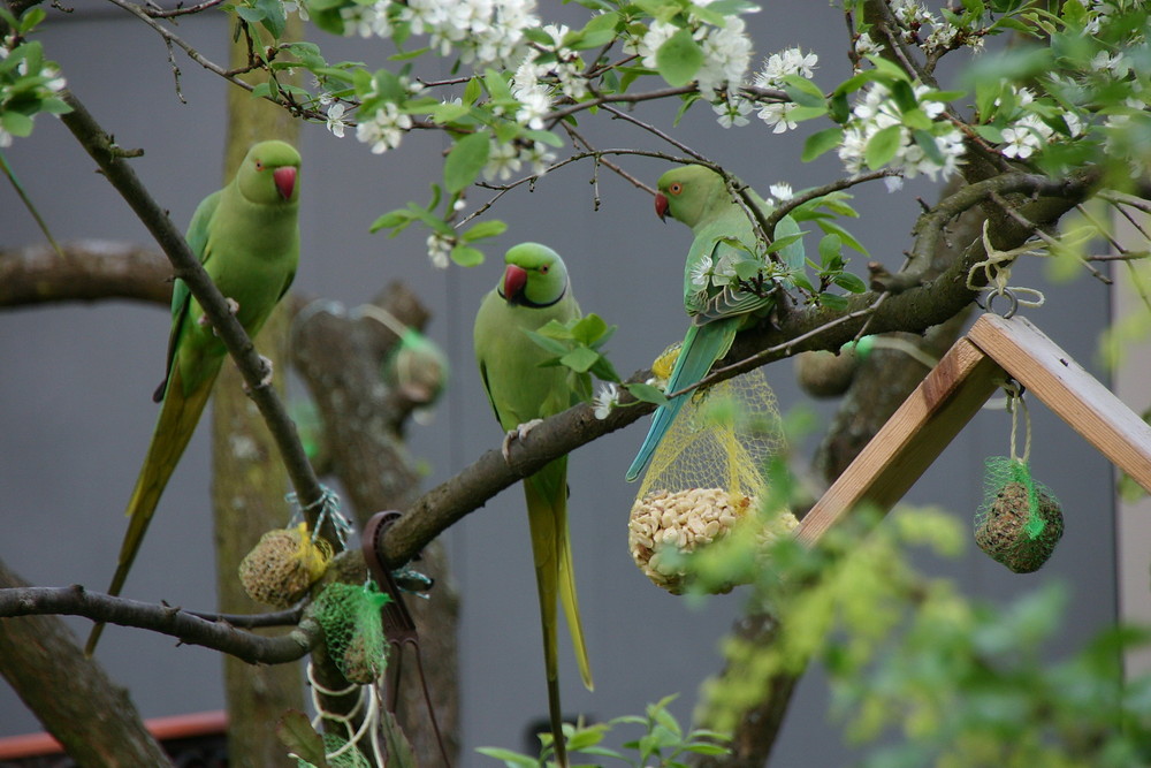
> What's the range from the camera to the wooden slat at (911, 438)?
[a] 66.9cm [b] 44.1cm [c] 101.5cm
c
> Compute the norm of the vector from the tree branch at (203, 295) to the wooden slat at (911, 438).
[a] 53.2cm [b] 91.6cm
a
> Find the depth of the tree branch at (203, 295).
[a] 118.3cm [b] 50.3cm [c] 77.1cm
a
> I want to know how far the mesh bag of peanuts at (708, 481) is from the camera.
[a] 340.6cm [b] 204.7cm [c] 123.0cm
c
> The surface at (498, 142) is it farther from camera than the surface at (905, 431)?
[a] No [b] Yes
a
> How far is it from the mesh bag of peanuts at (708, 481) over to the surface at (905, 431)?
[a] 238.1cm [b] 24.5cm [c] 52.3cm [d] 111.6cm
b
